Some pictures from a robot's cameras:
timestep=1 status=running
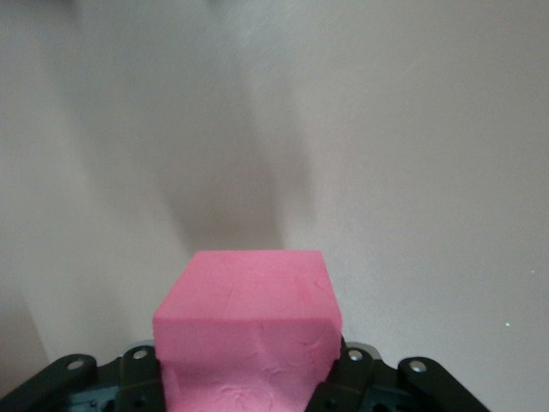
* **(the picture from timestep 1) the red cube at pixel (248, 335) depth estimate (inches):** 4.1
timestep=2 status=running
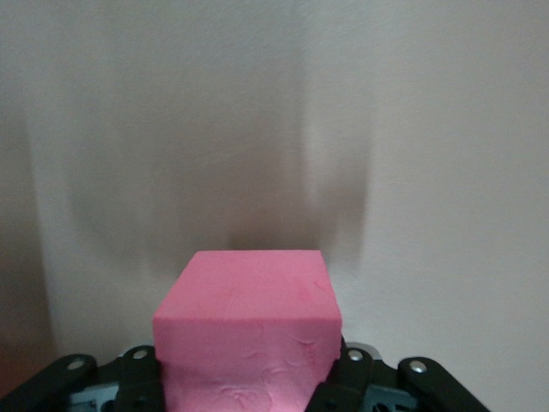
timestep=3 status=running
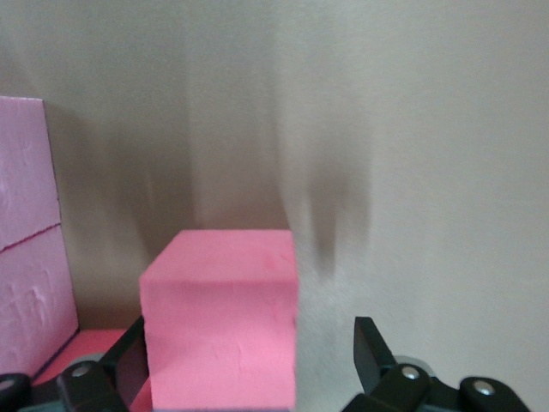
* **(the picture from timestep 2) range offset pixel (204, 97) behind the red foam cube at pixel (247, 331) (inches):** 1.9
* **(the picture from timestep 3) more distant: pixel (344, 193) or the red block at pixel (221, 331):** pixel (344, 193)
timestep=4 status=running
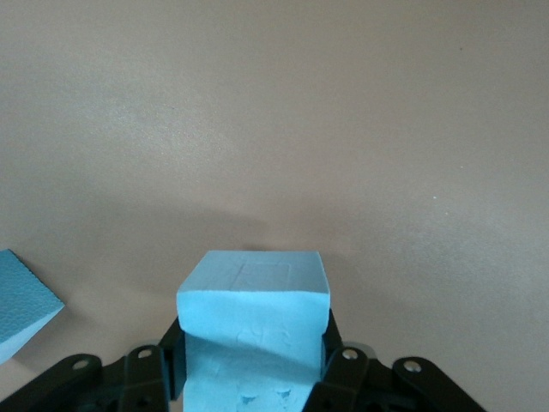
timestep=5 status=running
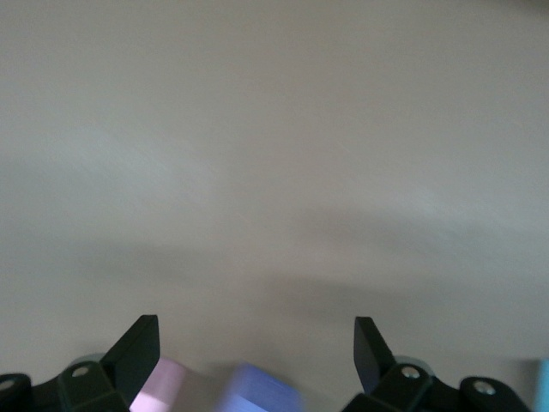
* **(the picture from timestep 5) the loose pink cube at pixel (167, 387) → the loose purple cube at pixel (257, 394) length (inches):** 3.1
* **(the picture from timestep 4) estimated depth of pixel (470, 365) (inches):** 9.9
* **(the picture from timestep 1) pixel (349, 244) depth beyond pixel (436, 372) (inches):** 5.1
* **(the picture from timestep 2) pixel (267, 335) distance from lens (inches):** 4.1
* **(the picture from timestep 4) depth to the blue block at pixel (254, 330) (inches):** 5.2
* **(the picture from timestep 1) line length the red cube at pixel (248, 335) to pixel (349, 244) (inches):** 5.6
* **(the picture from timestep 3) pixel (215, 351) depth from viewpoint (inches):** 4.9
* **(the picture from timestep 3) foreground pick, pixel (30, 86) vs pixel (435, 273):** pixel (30, 86)
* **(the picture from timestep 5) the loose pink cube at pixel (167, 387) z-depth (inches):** 11.3
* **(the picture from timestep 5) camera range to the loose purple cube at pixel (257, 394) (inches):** 11.2
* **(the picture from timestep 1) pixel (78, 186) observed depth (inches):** 8.7
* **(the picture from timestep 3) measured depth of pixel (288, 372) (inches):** 5.1
